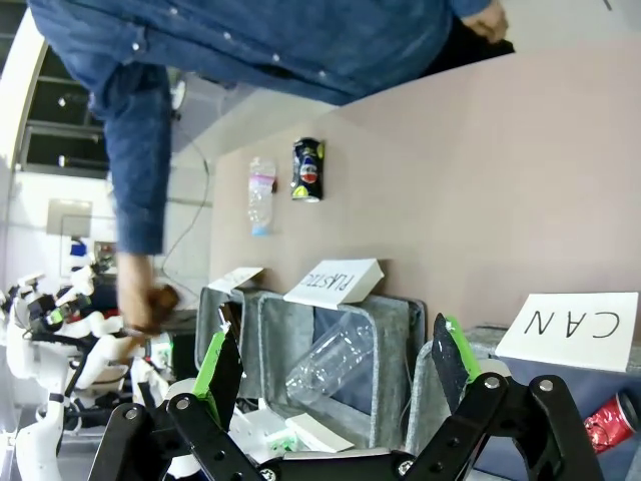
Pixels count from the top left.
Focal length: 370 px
How long is the dark can at <307, 149> please? Measure in centimeters.

11.6 cm

open gripper how much for the dark can at <307, 149>? Measure in centimeters.

5.2 cm

Give me the depth of the dark can at <307, 149>. Measure in centimeters.

63.7 cm

